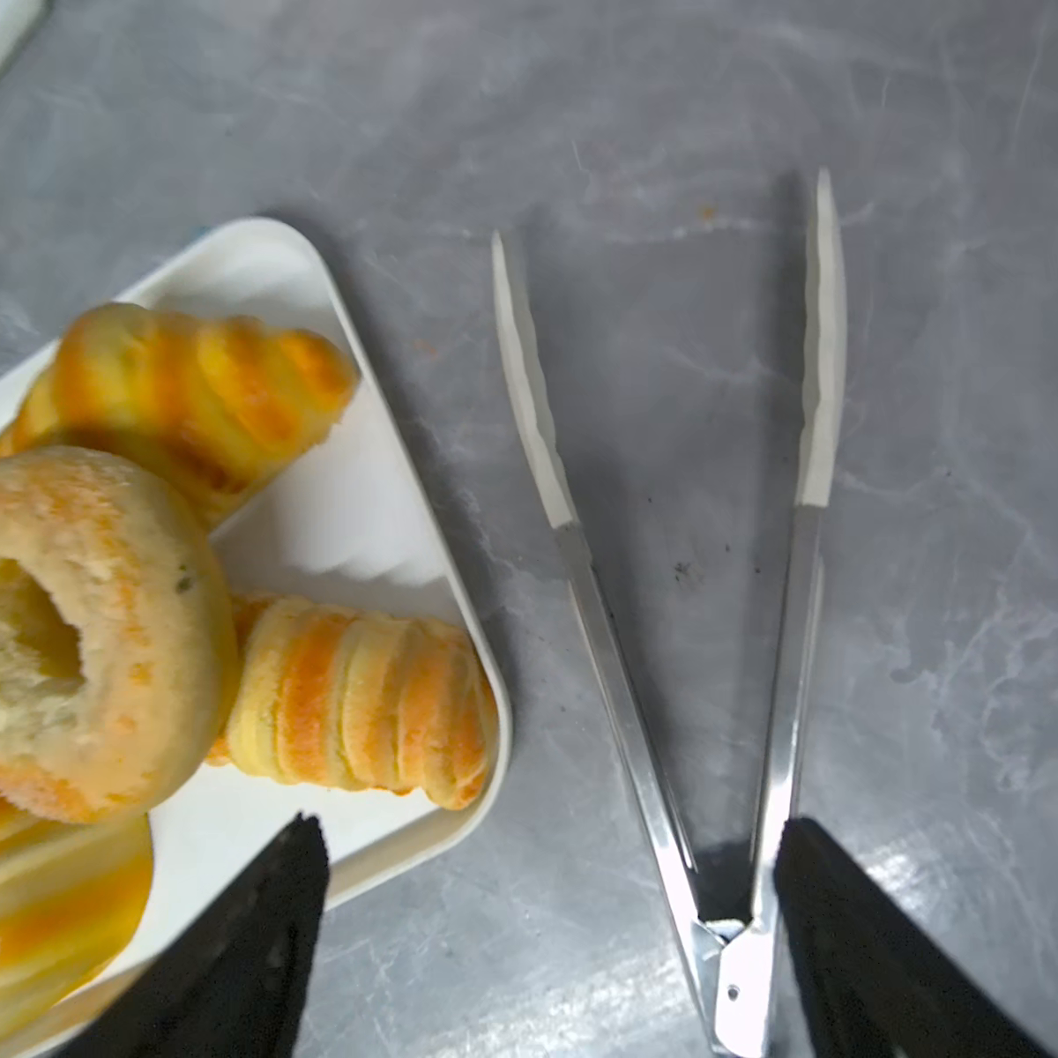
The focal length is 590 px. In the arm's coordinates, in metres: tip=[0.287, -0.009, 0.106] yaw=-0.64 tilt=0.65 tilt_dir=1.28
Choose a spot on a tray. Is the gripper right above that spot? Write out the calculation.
Tray: pixel (338, 540)
Spot straight below the gripper: (615, 729)
Gap right in the image ~ -0.097 m
Gap up in the image ~ 0.057 m
Image right, in the arm's axes = (cos(yaw), sin(yaw)) = (cos(-0.64), sin(-0.64)) = (0.802, -0.597)
Image up, in the arm's axes = (-sin(yaw), cos(yaw)) = (0.597, 0.802)
Move = gap right * image right + gap up * image up = -0.097 * (0.802, -0.597) + 0.057 * (0.597, 0.802) = (-0.044, 0.104) m
New position = tip + move = (0.287, -0.009) + (-0.044, 0.104) = (0.243, 0.095) m
Distance to move = sqrt((-0.044)**2 + 0.104**2) = 0.113 m
Lined up (within 0.02 m)? 0.113 >= 0.02, so no
